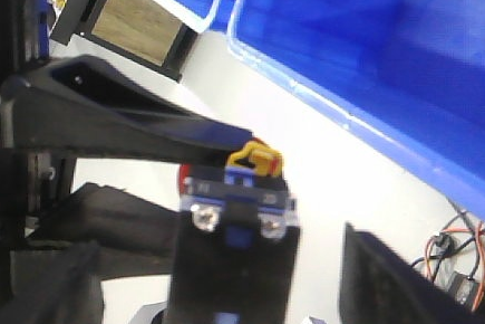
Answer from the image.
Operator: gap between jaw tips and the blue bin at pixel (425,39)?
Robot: 435 mm
